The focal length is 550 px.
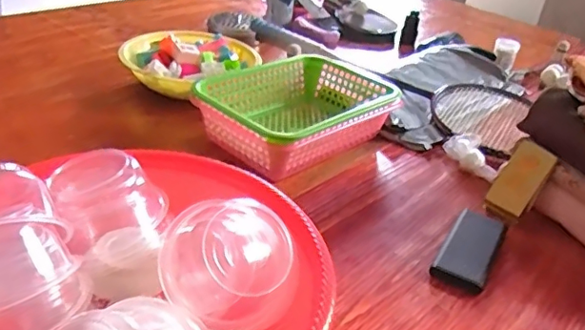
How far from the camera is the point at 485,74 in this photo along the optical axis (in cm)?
122.4

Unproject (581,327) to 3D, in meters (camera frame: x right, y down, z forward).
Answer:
(0.320, 0.180, 0.605)

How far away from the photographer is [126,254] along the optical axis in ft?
1.664

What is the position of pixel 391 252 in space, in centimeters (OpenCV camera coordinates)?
(12.4, 10.9, 68.5)

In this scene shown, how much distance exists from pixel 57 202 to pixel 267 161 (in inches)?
12.91

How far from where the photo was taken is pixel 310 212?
736 mm

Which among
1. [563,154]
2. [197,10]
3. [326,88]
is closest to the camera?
[563,154]

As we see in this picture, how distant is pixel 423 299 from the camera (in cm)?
62.0

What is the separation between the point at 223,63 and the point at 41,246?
2.097 feet

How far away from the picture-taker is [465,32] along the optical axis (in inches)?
66.80

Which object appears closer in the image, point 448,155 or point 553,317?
point 553,317

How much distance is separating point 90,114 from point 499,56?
3.051 feet

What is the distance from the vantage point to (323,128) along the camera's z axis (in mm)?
775

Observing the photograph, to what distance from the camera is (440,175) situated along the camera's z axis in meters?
0.873

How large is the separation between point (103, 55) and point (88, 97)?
23.1 cm

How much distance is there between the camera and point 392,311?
23.56 inches

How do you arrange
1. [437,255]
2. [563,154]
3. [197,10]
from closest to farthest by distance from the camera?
[437,255], [563,154], [197,10]

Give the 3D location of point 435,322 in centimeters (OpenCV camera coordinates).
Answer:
(15.6, 17.1, 59.3)

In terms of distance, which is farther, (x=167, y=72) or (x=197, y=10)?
(x=197, y=10)

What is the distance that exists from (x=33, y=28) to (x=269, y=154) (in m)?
0.757

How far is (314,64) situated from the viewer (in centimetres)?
101.4

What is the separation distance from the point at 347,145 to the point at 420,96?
24.0cm

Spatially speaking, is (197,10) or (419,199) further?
(197,10)
